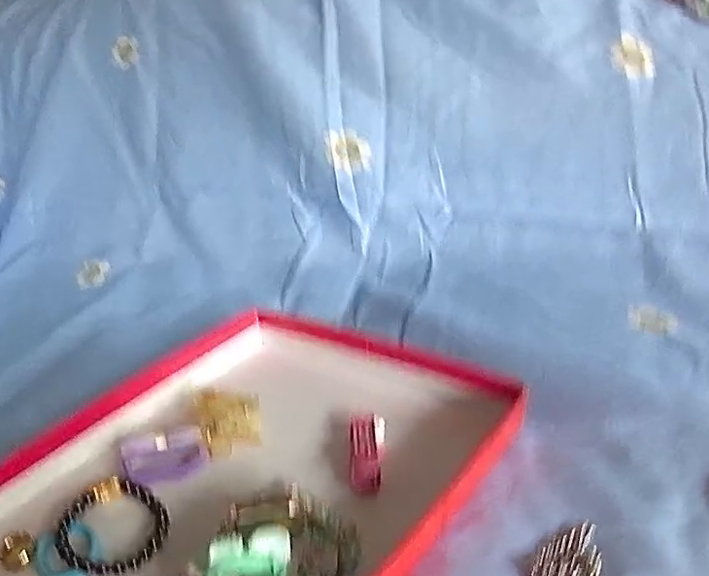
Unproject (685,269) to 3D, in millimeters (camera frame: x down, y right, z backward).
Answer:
(-37, 295, -476)

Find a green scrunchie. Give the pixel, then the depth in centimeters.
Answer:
[247,568], 21.9 centimeters

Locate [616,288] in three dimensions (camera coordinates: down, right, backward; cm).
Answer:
(-1.3, 22.8, -48.8)

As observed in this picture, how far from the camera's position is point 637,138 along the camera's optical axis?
0.54 meters

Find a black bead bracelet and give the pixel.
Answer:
(118, 534)

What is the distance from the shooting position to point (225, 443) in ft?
1.07

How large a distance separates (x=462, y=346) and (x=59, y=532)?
0.948 feet

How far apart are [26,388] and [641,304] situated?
0.52m

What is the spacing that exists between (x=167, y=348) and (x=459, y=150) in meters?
0.34

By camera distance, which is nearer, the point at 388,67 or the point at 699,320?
the point at 699,320

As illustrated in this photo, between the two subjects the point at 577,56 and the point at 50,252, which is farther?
the point at 50,252

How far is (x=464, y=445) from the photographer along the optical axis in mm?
325

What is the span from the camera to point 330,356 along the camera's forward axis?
414mm

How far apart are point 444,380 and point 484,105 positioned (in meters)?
0.34

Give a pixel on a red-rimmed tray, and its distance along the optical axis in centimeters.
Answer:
(86,428), 32.5 centimeters

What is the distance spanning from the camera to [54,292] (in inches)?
25.36

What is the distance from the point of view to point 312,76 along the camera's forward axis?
618 millimetres

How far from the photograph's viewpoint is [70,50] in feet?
2.38

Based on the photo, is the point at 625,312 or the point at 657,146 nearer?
the point at 625,312

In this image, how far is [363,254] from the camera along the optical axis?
1.926ft
